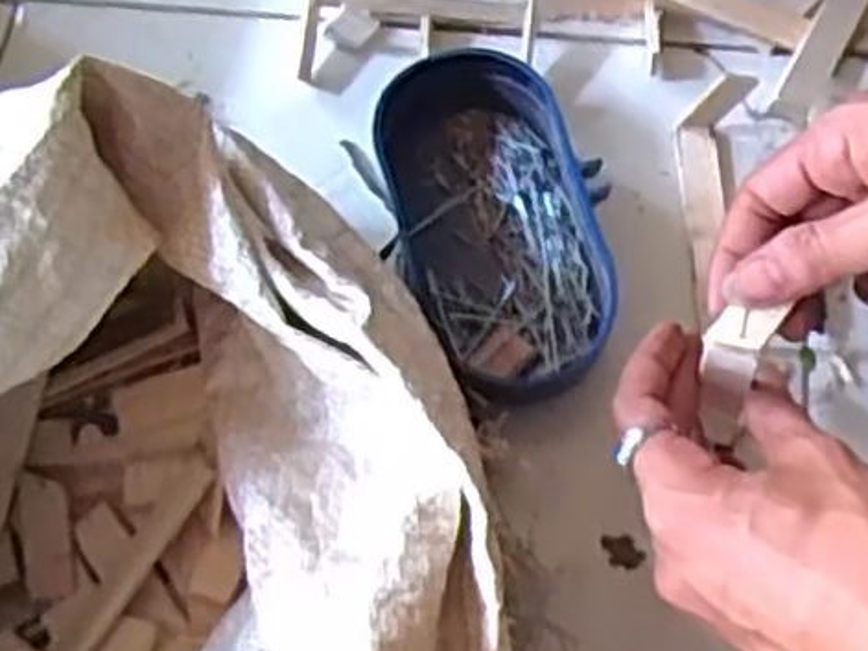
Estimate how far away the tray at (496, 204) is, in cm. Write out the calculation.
Edge pixels: (463, 47), (543, 399)
Actual size ≈ 15.9 cm
Size in pixels = √((543 - 463)² + (399 - 47)²) = 361 px
Focal length ≈ 1210 px
Depth = focal length · actual size / size in pixels = 1210 · 15.9 / 361 = 53.3 cm
